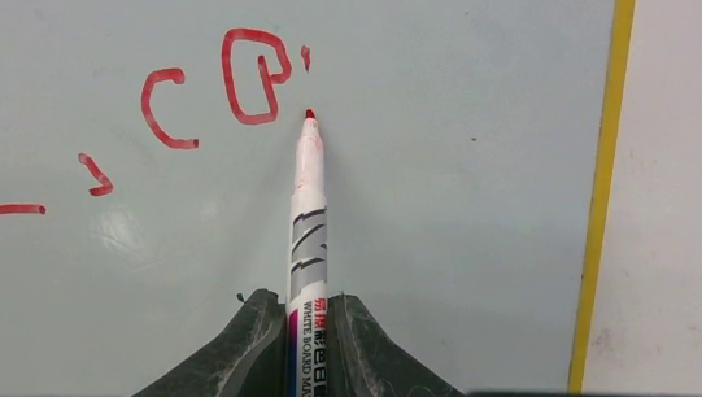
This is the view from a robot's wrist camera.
I need to know: is the surface at x=676, y=350 nearer the camera than the surface at x=84, y=252 is? (Y/N)
N.
How far away from the viewer does the surface at x=48, y=344 sit (centimetres)? Reply in plain English.
It's roughly 18.7 centimetres from the lens.
Range to the surface at x=135, y=258 (centimetres)? Reply in plain English.
Looks like 18.2 centimetres.
What is the distance between the camera and the surface at x=532, y=31 (centimetres)? Reply in plain English.
About 18.0 centimetres.
How far into the scene is the surface at x=155, y=130, counting from the camera (centimetres)? Reply in plain English.
16.8 centimetres or so.
Let me check the distance from the surface at x=48, y=344 to the surface at x=396, y=91. In centimetres, please. Reply in plain English.
Around 14.6 centimetres.
Checking: how far is the surface at x=396, y=91 from my camera right now (centimetres)? Reply in plain English.
That's 17.8 centimetres.
